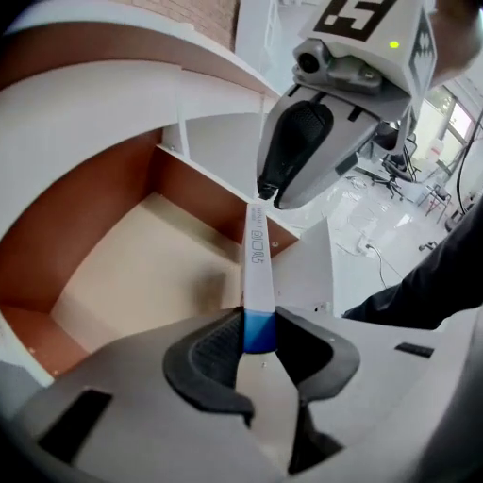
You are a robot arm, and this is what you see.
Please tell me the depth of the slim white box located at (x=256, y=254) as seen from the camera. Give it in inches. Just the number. 4.8
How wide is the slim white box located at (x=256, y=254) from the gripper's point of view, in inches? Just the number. 0.9
